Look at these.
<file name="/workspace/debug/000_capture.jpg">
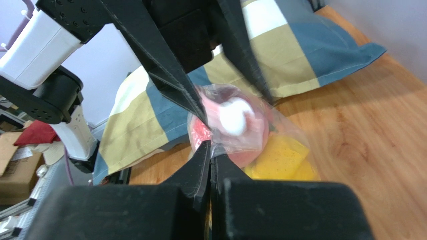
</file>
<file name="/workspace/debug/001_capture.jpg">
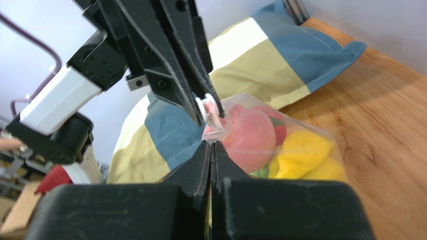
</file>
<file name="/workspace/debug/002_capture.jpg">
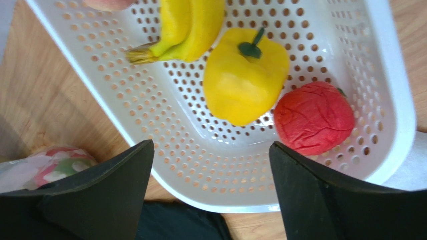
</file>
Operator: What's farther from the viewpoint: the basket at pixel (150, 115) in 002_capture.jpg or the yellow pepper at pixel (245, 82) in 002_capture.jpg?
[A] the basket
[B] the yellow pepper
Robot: A
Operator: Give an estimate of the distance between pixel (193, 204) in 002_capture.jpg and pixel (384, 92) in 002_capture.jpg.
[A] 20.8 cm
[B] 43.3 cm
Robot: A
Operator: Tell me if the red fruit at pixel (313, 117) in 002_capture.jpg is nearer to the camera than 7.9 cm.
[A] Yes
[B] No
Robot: B
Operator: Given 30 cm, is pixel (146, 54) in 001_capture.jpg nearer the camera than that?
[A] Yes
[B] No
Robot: A
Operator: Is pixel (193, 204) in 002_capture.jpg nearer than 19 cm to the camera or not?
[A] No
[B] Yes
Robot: A
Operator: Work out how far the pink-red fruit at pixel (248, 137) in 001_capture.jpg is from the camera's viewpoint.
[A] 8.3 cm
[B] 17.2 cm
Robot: B
